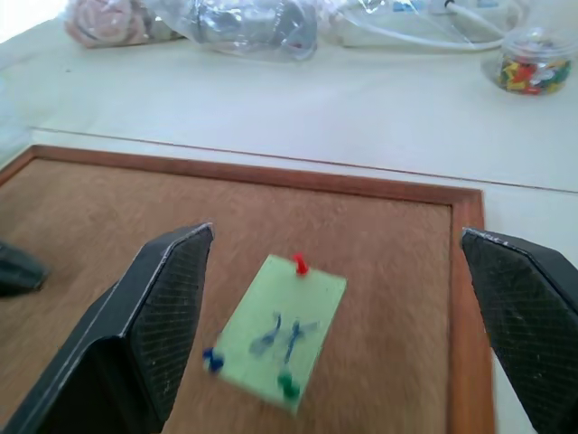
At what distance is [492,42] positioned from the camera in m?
0.396

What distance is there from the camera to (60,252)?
0.243 meters

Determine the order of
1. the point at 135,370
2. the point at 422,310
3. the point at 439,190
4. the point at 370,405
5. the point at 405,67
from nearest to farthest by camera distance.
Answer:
the point at 135,370, the point at 370,405, the point at 422,310, the point at 439,190, the point at 405,67

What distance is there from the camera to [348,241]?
21.6cm

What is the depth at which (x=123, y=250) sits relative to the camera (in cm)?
23.6

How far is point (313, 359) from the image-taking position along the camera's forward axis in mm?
170

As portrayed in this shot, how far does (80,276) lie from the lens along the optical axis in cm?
22.5

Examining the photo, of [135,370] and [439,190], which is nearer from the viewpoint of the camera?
[135,370]

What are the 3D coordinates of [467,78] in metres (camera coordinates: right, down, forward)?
(0.183, -0.139, 0.354)

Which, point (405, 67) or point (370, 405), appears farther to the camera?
point (405, 67)

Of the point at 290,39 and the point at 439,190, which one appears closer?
the point at 439,190

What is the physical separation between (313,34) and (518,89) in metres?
0.254

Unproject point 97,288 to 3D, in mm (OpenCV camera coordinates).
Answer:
(-115, 44, 216)

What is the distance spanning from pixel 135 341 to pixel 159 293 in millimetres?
11

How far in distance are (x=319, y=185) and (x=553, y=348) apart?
196 millimetres

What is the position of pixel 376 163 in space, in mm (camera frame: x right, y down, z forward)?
(73, -42, 284)

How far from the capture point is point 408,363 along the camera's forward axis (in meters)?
0.164

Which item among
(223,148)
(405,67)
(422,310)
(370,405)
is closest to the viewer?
(370,405)

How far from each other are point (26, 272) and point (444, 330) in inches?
9.66

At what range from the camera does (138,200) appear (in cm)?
27.1

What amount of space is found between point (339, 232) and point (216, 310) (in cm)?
8.7

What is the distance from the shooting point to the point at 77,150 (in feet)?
1.093

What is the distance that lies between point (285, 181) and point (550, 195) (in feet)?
0.586
